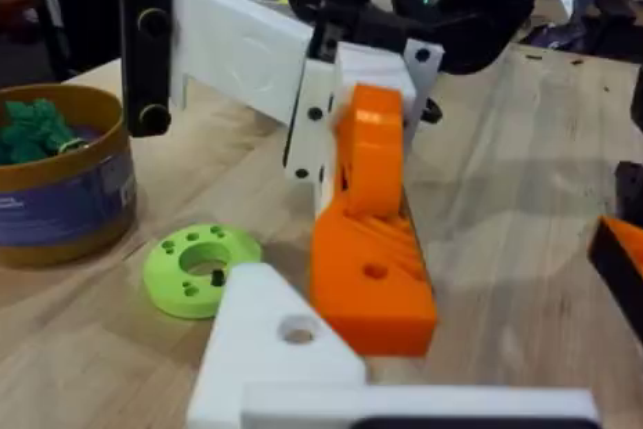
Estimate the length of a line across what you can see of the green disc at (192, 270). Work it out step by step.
Actual size ≈ 8.4 cm
Edges: (161, 309), (228, 227)
Size in pixels = √((228 − 161)² + (309 − 227)²) = 106 px
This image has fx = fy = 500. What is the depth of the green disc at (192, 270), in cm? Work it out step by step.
Depth = focal length × actual size / size in pixels = 500 × 8.4 / 106 = 39.6 cm
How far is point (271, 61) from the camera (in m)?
0.285
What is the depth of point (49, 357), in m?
0.328
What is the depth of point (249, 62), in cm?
29.1
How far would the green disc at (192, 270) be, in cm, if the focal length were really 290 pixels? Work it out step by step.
Depth = focal length × actual size / size in pixels = 290 × 8.4 / 106 = 23.0 cm
